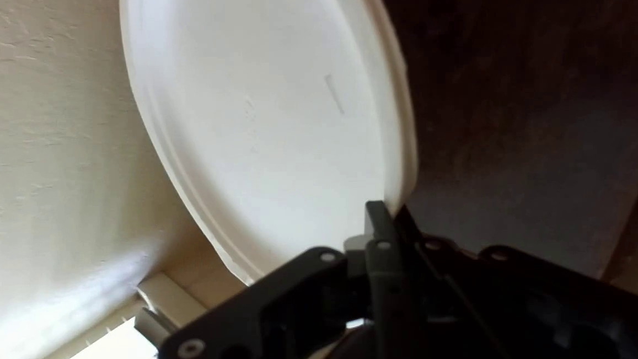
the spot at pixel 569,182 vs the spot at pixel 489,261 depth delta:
9 centimetres.
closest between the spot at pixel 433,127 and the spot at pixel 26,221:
The spot at pixel 433,127.
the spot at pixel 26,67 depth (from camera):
31 centimetres.
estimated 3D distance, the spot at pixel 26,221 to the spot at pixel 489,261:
37 centimetres.
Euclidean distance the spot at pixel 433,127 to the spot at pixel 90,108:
30 centimetres.
